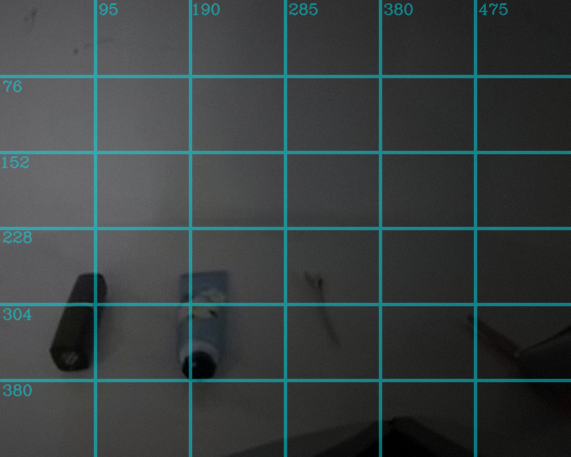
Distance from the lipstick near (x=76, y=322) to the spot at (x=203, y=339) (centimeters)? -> roughly 8 cm
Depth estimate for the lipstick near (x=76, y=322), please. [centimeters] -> roughly 19 cm
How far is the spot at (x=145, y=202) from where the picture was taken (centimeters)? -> roughly 35 cm
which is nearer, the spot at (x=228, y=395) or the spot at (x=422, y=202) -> the spot at (x=228, y=395)
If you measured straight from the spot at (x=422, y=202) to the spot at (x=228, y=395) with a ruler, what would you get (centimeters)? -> roughly 34 cm
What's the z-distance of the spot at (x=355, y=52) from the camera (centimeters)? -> roughly 33 cm
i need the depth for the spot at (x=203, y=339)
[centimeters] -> roughly 18 cm
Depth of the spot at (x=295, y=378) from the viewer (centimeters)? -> roughly 18 cm
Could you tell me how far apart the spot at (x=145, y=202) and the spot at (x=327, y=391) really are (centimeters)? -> roughly 28 cm
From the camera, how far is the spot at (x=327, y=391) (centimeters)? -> roughly 17 cm
